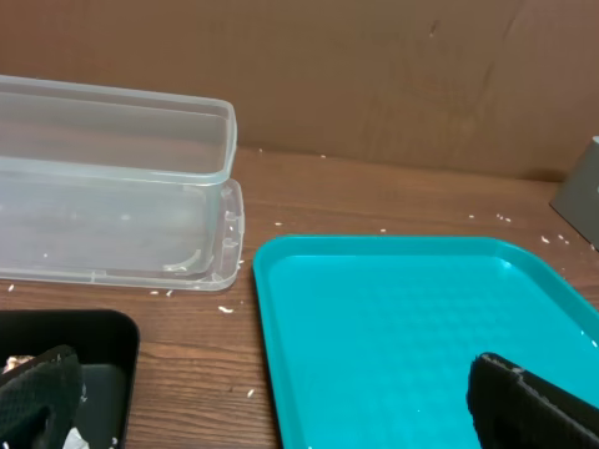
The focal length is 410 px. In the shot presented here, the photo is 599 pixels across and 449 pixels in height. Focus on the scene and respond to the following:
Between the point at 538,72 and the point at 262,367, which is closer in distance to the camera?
the point at 262,367

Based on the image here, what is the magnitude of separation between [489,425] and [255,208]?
388 mm

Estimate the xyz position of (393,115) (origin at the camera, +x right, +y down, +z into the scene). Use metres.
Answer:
(0.136, -0.159, 0.599)

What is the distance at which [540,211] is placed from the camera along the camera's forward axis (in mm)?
583

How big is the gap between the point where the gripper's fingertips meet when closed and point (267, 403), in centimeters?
18.7

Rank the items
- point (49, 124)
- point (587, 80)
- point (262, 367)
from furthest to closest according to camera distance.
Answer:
1. point (587, 80)
2. point (49, 124)
3. point (262, 367)

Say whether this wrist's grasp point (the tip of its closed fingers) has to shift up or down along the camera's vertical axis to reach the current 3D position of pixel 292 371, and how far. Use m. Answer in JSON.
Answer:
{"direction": "down", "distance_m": 0.069}

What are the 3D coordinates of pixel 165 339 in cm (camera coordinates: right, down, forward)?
(-9.8, 8.4, 28.9)

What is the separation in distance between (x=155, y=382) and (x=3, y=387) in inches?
8.27

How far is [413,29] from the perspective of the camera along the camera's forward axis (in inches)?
21.02

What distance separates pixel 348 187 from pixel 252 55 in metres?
0.22

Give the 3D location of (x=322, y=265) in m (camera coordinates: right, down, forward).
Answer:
(0.022, 0.039, 0.394)

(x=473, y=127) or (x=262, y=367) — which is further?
(x=473, y=127)

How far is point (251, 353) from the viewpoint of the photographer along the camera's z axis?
0.29 m

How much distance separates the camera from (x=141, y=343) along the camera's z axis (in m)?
0.28

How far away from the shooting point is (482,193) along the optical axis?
0.60m

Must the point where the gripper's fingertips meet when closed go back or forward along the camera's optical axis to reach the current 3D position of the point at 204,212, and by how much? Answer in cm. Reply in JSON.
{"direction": "forward", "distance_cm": 19.9}

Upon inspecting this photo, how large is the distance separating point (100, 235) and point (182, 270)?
0.07 meters

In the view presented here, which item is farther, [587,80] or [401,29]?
[587,80]

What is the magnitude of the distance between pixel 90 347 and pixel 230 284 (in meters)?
0.12

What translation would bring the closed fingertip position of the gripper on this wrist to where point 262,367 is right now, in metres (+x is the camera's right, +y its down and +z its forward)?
(-0.020, 0.067, 0.191)

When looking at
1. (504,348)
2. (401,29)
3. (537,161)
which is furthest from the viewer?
(537,161)

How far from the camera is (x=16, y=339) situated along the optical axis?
0.24 m

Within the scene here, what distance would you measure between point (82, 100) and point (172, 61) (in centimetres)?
16.2

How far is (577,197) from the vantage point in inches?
21.98

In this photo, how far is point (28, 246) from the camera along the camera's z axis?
30.1 cm

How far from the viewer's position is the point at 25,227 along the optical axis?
28.7cm
